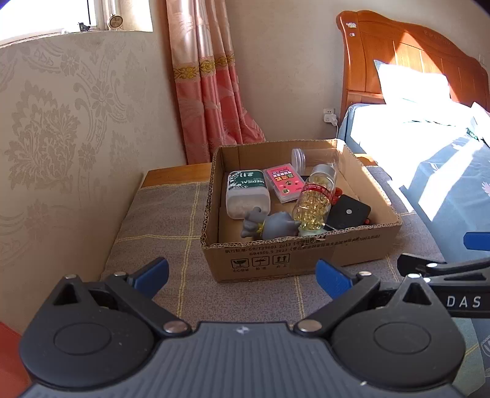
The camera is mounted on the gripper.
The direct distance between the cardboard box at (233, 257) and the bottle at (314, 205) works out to 12.4 centimetres.
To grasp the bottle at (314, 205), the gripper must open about 4.3 centimetres.
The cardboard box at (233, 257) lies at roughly 25.2 centimetres from the camera.
